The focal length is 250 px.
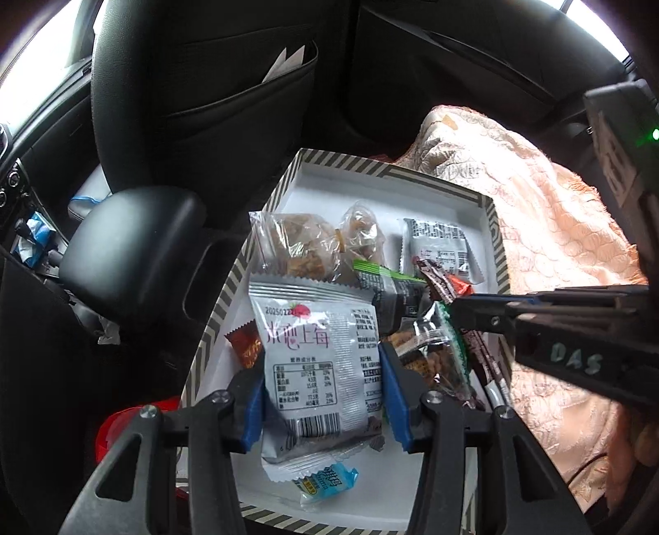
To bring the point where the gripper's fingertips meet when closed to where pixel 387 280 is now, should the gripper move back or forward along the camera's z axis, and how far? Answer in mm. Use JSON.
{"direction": "forward", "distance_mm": 48}

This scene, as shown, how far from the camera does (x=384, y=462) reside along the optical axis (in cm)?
14.7

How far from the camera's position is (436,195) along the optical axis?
0.251 m

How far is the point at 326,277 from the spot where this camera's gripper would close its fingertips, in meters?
0.067

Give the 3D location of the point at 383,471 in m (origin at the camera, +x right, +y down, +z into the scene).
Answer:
(0.042, 0.138, 0.144)

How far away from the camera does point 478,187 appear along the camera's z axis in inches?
11.12

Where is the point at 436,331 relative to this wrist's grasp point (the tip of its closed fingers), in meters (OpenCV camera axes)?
(0.067, -0.006, 0.010)

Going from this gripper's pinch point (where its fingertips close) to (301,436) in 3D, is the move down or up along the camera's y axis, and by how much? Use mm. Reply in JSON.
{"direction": "down", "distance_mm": 21}

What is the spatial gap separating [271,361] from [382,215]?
0.205 metres

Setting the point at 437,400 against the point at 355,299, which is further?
the point at 355,299

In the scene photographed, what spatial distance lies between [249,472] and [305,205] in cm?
24.9

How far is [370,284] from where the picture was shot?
0.569 ft

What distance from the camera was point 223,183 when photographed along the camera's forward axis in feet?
0.851

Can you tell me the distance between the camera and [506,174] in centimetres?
30.8

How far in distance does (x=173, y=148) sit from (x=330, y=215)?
0.175m

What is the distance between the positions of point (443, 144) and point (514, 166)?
0.559 ft

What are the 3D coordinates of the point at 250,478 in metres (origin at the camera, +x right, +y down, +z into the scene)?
(-0.055, 0.143, 0.138)

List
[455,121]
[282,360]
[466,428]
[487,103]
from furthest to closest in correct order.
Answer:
[487,103] → [455,121] → [282,360] → [466,428]

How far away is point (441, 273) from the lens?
0.580 ft

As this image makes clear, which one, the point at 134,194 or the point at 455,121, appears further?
the point at 455,121

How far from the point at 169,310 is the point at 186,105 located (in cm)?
18.8

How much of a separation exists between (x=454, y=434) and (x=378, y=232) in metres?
0.166

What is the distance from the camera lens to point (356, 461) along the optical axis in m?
0.148

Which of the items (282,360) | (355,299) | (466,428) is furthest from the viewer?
(355,299)

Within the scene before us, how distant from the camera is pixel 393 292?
171 mm

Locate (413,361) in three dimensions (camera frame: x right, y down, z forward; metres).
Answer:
(0.052, 0.047, 0.140)

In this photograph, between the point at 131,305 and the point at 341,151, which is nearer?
the point at 131,305
